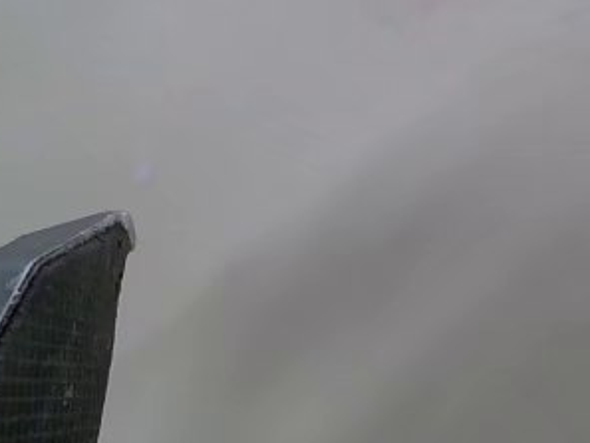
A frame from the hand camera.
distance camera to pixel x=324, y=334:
15.6 centimeters.
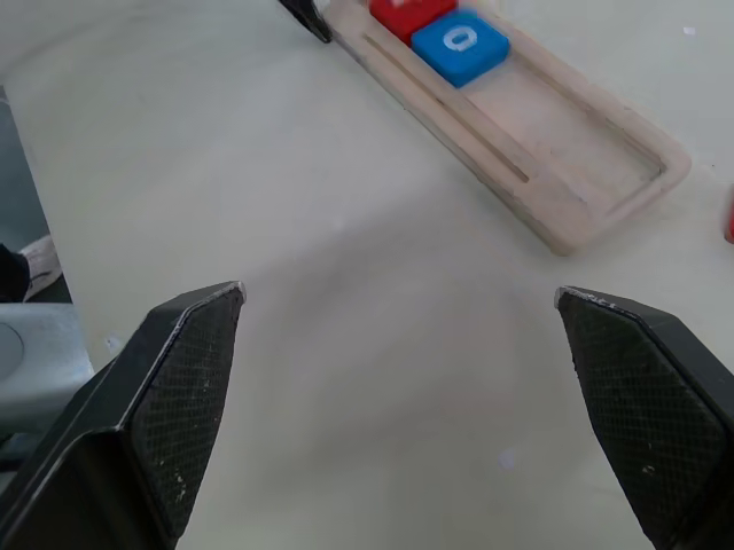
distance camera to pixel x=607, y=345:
8.1 centimeters.
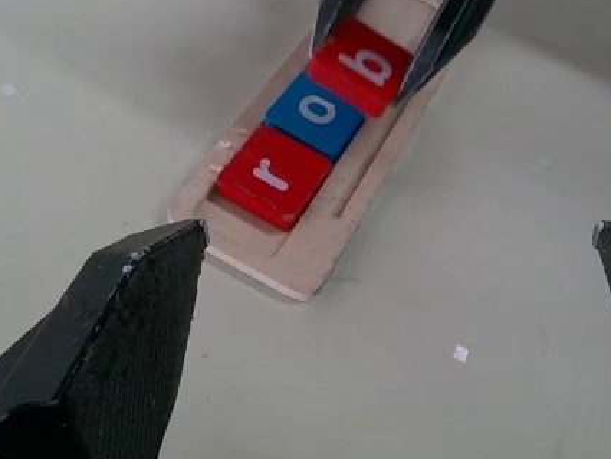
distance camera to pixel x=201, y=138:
20.9 centimeters.
